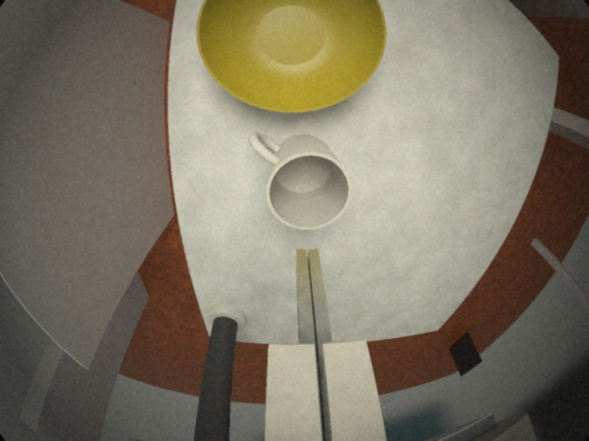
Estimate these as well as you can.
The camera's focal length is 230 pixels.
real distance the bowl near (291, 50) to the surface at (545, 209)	2437 millimetres
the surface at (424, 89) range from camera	233 millimetres
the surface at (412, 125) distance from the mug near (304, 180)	171 millimetres
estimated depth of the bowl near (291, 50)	207 millimetres
